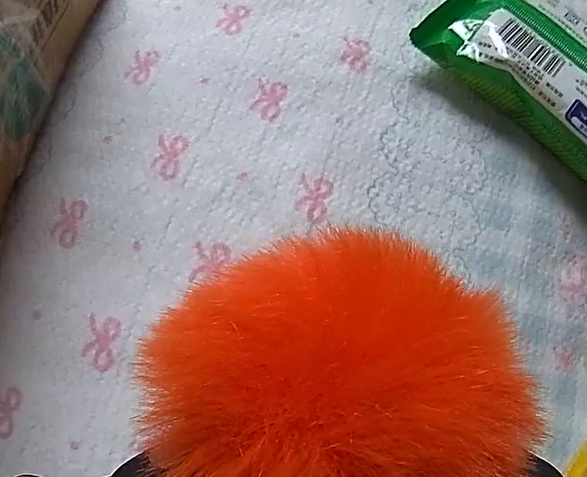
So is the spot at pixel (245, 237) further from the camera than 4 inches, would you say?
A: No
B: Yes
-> B
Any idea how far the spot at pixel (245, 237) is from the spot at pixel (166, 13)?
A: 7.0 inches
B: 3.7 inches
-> B
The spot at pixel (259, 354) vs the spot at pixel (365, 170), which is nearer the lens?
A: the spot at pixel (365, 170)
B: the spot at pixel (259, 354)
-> B
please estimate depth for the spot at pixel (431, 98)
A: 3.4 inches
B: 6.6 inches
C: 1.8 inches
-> B
